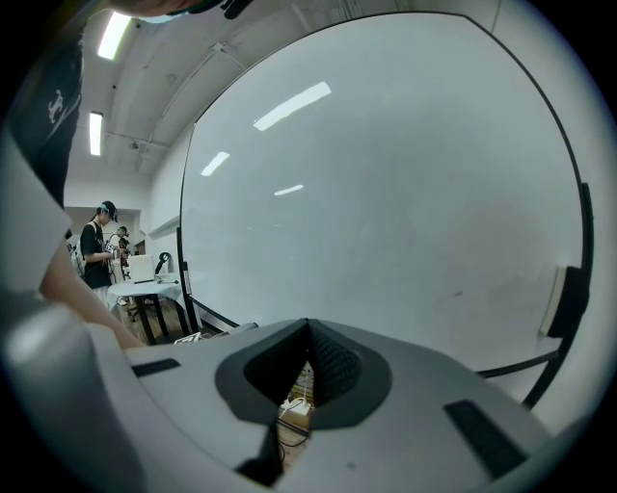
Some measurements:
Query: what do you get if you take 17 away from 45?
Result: 45 minus 17 is 28.
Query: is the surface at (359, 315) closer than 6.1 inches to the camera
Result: No
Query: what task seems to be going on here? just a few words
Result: maybe wiping a whiteboard
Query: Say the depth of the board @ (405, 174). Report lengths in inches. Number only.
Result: 11
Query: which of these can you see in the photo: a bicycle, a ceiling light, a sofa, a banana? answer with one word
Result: light
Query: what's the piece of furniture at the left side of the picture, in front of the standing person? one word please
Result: table
